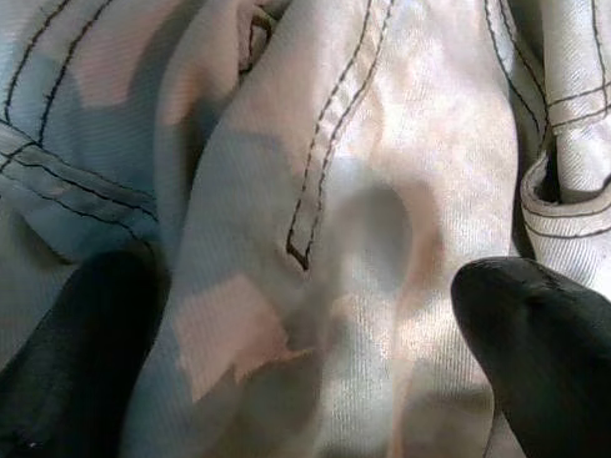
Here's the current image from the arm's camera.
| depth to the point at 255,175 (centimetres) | 8.5 |
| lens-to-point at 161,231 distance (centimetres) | 8.8 |
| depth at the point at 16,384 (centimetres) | 5.9 |
